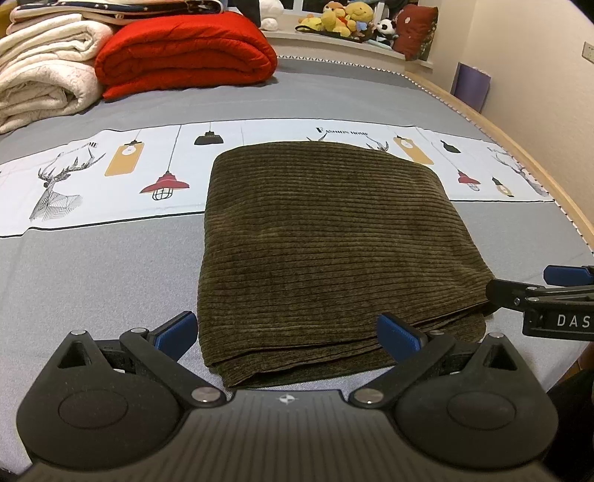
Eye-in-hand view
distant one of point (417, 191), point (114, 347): point (417, 191)
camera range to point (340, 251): 0.259 m
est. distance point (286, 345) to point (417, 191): 0.251 m
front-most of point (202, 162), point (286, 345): point (286, 345)
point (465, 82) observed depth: 1.054 m
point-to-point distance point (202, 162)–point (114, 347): 0.417 m
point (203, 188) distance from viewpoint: 0.395 m
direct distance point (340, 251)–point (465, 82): 1.479 m
